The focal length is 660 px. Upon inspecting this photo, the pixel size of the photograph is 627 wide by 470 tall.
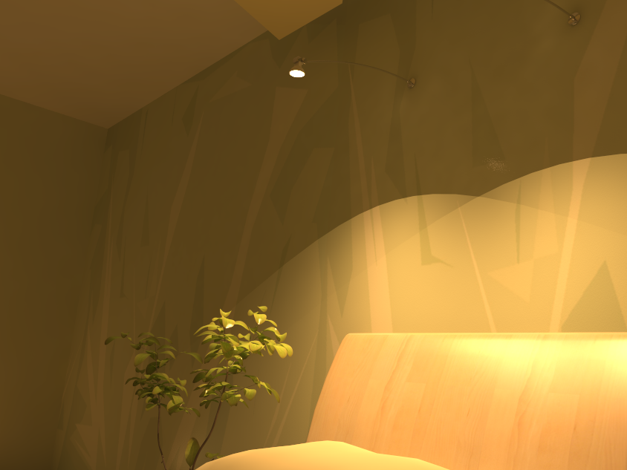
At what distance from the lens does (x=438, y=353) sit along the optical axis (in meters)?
1.90

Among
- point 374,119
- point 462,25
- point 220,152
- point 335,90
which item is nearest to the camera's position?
point 462,25

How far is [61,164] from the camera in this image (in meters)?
4.55

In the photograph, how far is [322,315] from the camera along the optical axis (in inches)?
97.5

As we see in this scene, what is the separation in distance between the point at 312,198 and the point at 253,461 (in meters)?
1.34

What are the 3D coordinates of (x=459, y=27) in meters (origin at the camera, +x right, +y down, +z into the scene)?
(0.49, -0.70, 2.25)

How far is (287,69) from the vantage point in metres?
3.05

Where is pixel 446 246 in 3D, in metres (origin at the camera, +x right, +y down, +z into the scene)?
(0.42, 0.04, 2.09)

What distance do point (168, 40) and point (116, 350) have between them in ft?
5.90

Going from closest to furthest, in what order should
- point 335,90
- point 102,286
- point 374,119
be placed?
point 374,119 → point 335,90 → point 102,286

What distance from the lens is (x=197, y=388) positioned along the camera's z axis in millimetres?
2059

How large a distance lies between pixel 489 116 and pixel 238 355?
109 cm

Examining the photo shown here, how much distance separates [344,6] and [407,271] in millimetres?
1263

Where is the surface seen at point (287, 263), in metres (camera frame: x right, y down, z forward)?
(-0.11, 0.12, 2.72)

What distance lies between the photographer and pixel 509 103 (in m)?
2.01

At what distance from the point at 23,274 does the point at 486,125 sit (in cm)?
337

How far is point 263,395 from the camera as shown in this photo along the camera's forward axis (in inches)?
105

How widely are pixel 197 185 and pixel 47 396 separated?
1.92 metres

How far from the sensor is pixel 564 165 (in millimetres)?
1823

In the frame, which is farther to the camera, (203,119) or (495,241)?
(203,119)

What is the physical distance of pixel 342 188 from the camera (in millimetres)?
2546

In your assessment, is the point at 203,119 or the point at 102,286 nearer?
the point at 203,119
